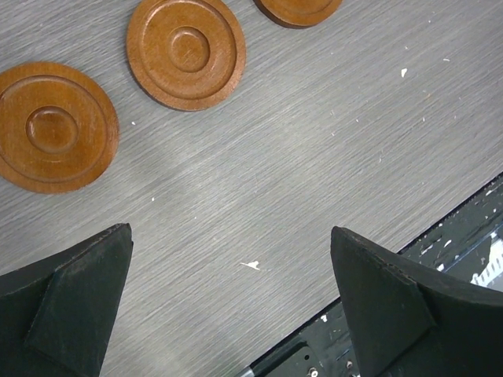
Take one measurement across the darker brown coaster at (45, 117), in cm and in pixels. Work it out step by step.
Real size ≈ 10.8 cm
Edge pixels: (46, 62), (46, 192)
Apparent size = 192 - 62 = 130 px
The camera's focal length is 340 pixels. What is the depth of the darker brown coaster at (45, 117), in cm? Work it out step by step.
Distance = focal length × real size / apparent size = 340 × 10.8 / 130 = 28.2 cm
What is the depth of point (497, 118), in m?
0.44
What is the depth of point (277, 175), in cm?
36.2
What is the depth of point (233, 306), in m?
0.37
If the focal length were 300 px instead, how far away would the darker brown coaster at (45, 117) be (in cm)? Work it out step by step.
Distance = focal length × real size / apparent size = 300 × 10.8 / 130 = 24.9 cm
